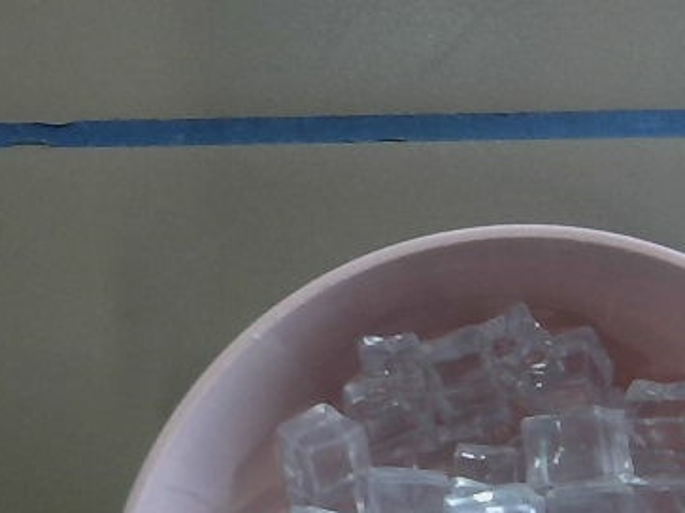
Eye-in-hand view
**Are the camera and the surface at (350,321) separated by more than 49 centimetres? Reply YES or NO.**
NO

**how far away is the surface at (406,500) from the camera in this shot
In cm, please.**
Close to 23.7 centimetres.

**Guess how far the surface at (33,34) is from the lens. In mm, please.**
334 millimetres or so.

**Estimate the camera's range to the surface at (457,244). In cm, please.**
Close to 21.0 centimetres.

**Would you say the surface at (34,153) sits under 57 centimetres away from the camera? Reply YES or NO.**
YES

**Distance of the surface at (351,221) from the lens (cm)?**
It's about 31.4 centimetres away.

